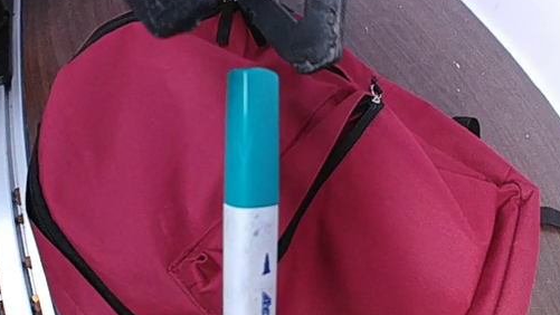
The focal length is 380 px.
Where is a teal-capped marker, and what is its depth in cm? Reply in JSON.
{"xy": [252, 105], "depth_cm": 7.8}
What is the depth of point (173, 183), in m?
0.238
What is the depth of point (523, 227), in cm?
25.0
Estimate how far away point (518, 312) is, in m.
0.217
